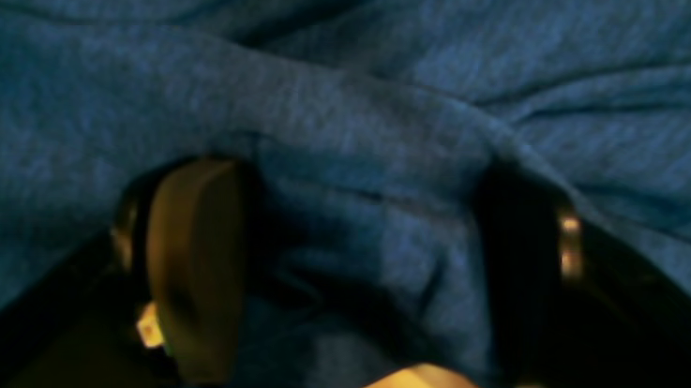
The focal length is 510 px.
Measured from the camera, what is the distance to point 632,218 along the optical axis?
4.15 inches

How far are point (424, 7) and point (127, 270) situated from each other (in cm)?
7.1

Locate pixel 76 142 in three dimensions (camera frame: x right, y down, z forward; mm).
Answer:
(-52, -10, 102)

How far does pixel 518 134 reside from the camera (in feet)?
0.336

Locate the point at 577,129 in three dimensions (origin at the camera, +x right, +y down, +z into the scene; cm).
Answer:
(4.6, -1.2, 10.2)

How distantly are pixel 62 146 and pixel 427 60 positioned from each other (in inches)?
2.87

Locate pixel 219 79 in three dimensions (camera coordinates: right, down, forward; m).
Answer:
(-0.023, -0.021, 0.097)

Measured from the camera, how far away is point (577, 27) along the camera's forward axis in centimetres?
10.1

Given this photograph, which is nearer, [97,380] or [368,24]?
[97,380]

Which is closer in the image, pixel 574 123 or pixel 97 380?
pixel 97 380

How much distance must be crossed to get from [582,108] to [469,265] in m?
0.039

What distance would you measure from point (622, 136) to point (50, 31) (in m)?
0.110

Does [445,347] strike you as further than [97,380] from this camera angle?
Yes

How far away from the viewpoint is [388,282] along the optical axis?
9.7 cm

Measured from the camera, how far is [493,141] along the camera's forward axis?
0.318 ft

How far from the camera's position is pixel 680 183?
10.1 centimetres

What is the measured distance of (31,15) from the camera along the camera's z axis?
0.100m

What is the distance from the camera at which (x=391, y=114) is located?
0.318 ft

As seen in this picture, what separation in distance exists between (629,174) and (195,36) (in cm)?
8.8

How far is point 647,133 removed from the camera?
0.333 feet
